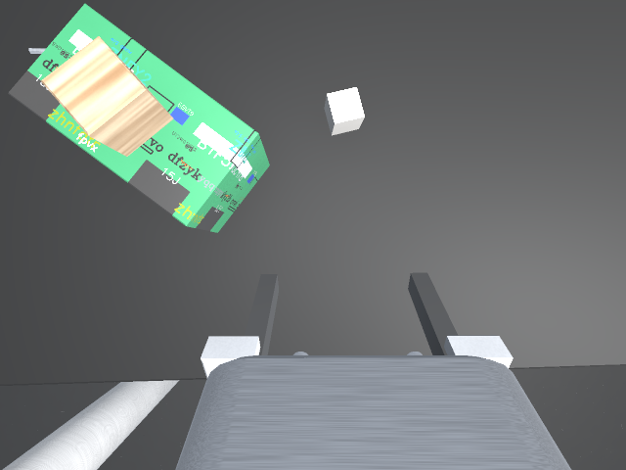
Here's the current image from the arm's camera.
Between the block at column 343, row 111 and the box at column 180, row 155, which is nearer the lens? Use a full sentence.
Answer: For the box at column 180, row 155 versus the block at column 343, row 111, closer to the camera is the box.
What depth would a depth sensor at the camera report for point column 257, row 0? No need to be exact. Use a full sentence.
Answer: Point column 257, row 0 lies at roughly 28 cm from the camera.
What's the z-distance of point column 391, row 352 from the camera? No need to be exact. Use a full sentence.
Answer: Along the camera's viewing axis, point column 391, row 352 is 27 cm out.
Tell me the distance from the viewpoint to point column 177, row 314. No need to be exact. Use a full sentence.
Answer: In this image, the depth of point column 177, row 314 is roughly 27 cm.
